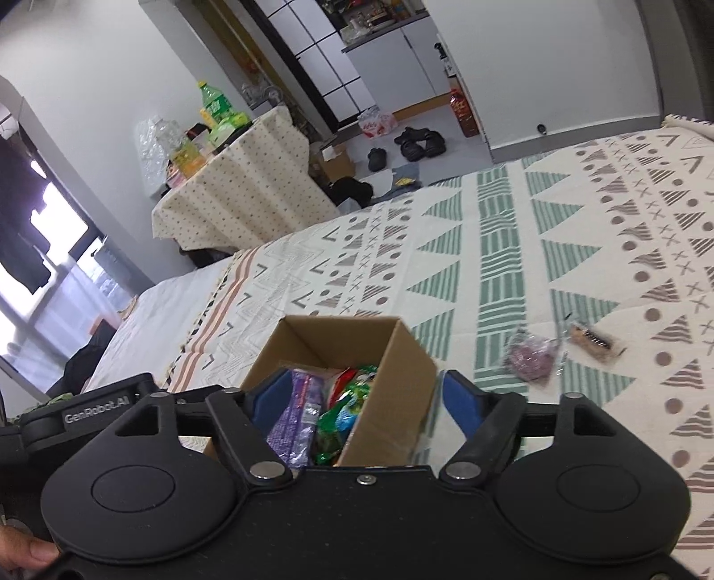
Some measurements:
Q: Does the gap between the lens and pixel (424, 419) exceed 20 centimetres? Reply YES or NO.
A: YES
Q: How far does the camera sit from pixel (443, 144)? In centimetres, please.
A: 164.7 centimetres
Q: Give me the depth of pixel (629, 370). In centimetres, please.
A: 20.6 centimetres
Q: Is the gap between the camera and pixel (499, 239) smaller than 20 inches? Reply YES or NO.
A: YES
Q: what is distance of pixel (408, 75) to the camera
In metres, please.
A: 2.105 metres
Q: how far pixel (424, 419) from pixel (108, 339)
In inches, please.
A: 107.2 inches
